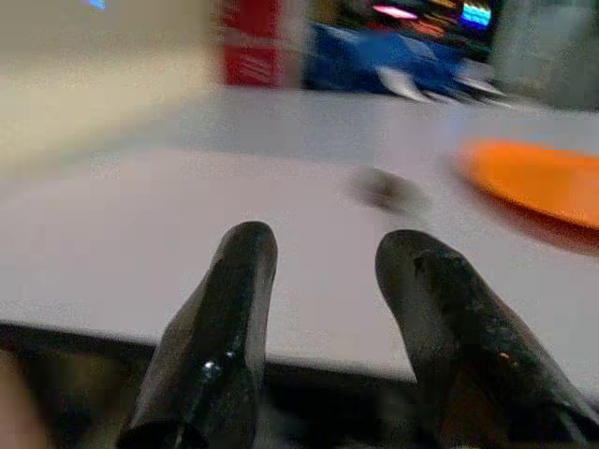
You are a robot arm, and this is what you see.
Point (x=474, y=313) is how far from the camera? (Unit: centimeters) Approximately 6.2 cm.
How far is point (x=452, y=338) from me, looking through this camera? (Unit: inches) Close to 2.4 in.
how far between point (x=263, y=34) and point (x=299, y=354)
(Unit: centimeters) Approximately 81.4 cm.
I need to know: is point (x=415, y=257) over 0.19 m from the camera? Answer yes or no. no
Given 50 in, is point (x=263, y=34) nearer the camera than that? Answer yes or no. yes
